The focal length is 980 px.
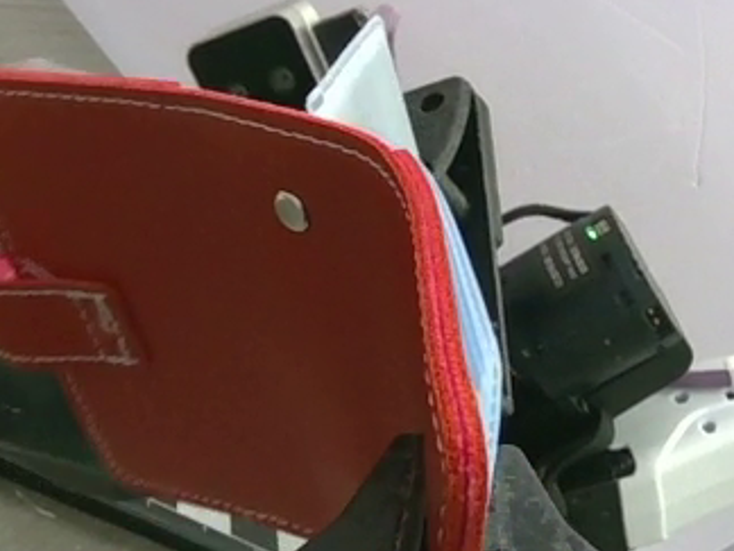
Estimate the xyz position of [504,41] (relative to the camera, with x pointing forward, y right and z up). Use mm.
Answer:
(762, 108, 180)

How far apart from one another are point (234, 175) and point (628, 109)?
0.650m

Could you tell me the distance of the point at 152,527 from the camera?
1.614 feet

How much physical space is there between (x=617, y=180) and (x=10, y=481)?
49.7 cm

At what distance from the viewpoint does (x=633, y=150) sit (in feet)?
2.468

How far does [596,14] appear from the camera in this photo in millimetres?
740

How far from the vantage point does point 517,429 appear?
1.228ft

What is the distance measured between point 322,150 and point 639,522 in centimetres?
30.0

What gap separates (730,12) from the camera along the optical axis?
0.715 m

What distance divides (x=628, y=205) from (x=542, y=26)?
0.502ft

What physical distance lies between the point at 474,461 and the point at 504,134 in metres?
0.694

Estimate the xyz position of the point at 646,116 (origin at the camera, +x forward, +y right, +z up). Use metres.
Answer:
(0.745, 0.217, 0.122)

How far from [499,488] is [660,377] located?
0.854ft

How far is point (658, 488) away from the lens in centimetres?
38.1

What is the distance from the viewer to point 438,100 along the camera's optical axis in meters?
0.284

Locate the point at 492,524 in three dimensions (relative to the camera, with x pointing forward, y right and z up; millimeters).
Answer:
(102, 13, -26)

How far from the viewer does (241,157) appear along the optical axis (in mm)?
145

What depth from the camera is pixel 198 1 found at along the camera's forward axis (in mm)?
820
